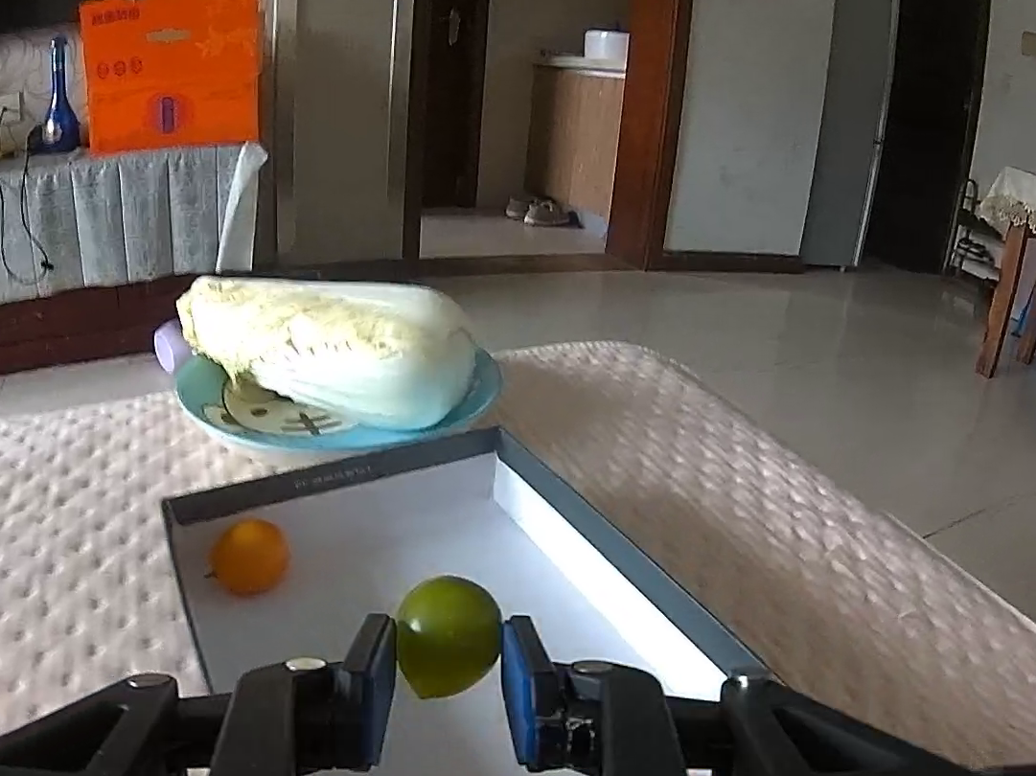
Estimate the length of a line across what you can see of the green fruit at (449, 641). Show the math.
Actual size ≈ 2.7 cm
Opposite edges: (446, 575), (452, 695)
Apparent size = sqrt((452 - 446)^2 + (695 - 575)^2) = 120 px
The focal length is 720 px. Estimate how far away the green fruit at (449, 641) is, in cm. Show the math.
Depth = focal length * actual size / apparent size = 720 * 2.7 / 120 = 16.2 cm
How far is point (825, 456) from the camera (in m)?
1.51
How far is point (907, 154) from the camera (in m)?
2.97
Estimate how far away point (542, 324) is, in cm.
209.1
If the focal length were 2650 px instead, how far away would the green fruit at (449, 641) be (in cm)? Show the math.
Depth = focal length * actual size / apparent size = 2650 * 2.7 / 120 = 59.6 cm
